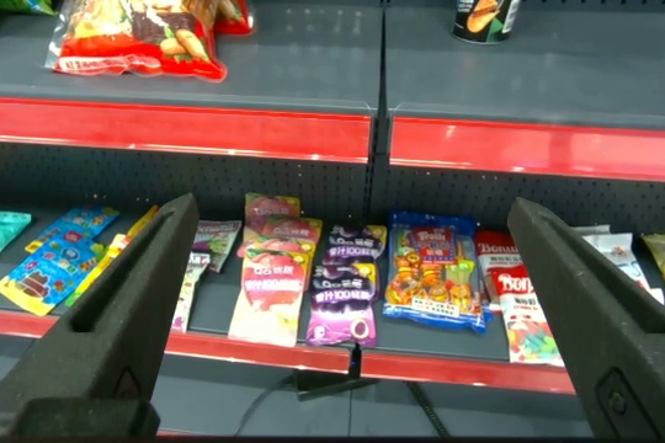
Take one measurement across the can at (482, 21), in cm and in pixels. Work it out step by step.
Actual span ~ 6.1 cm
Edge pixels: (455, 21), (514, 21)
Apparent span = 514 - 455 = 59 px
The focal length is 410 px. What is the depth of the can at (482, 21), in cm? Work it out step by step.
Distance from the camera = focal length * actual span / apparent span = 410 * 6.1 / 59 = 42.4 cm
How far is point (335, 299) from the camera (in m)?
0.668
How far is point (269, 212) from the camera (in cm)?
80.6
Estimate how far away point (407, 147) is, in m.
0.343
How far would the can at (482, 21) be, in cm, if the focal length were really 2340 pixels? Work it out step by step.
Distance from the camera = focal length * actual span / apparent span = 2340 * 6.1 / 59 = 241.9 cm
